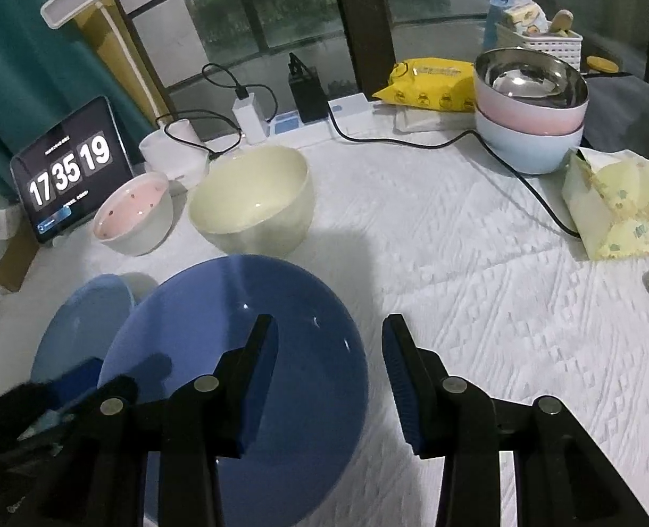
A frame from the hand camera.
what depth is the spot at pixel <261, 167> at
Reply in plain English.
Seen from the camera, the spot at pixel <261, 167> lies at a depth of 13 inches.
what depth is the spot at pixel <327, 321> at
Reply in plain English.
Seen from the camera, the spot at pixel <327, 321> lies at a depth of 7 inches.
what depth is the spot at pixel <391, 424> at
Reply in plain English.
Seen from the camera, the spot at pixel <391, 424> lies at a depth of 8 inches.
what depth is the spot at pixel <282, 212> at
Reply in plain English.
Seen from the camera, the spot at pixel <282, 212> lies at a depth of 10 inches.
what depth is the spot at pixel <326, 108> at
Reply in plain English.
Seen from the camera, the spot at pixel <326, 108> lies at a depth of 16 inches.
what depth is the spot at pixel <190, 345> at
Reply in plain English.
Seen from the camera, the spot at pixel <190, 345> lies at a depth of 8 inches.
What's the depth of the spot at pixel <371, 180> in this frame? Reply in plain English.
The distance between the lens and the spot at pixel <371, 180> is 13 inches.
How distant is the spot at pixel <327, 321> from the spot at pixel <371, 180>? Reply in plain English.
Taking depth into account, the spot at pixel <371, 180> and the spot at pixel <327, 321> are 8 inches apart.
